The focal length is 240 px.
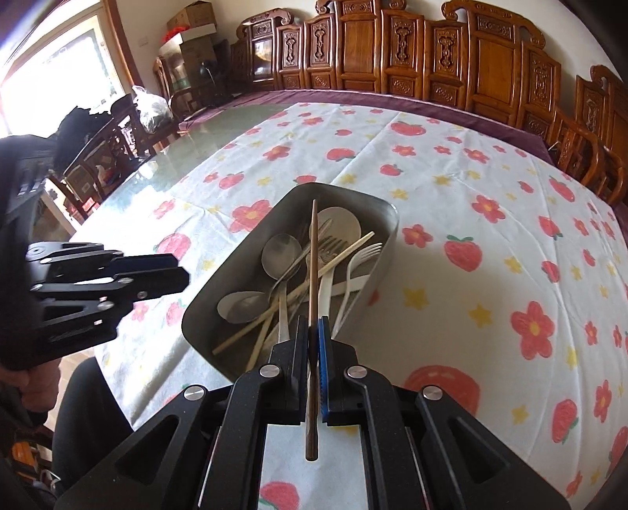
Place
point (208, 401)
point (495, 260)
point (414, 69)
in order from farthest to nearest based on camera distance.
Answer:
point (414, 69)
point (495, 260)
point (208, 401)

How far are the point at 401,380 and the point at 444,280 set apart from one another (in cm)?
11.3

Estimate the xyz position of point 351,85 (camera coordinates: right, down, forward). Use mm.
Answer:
(211, -985, 1048)

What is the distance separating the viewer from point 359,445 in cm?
15.0

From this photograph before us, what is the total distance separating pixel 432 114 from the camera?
0.746 metres

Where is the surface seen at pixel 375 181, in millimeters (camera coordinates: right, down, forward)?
(93, -123, 334)

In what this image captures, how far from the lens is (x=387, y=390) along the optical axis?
0.068 meters

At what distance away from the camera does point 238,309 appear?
21.9 cm

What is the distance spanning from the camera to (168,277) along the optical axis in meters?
0.137

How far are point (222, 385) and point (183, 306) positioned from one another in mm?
111

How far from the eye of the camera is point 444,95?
0.809 metres

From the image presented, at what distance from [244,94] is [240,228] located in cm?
165.5

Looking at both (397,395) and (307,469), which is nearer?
(397,395)

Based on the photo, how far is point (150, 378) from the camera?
0.667ft

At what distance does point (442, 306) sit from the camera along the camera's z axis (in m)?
0.208

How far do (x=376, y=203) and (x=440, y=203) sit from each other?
4.99 inches

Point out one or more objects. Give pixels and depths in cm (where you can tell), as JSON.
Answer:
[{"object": "metal tray", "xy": [220, 286], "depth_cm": 21.4}, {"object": "glass-topped table", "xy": [204, 130]}, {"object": "brown chopstick", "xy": [313, 255]}]

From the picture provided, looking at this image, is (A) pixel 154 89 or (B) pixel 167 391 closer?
(B) pixel 167 391
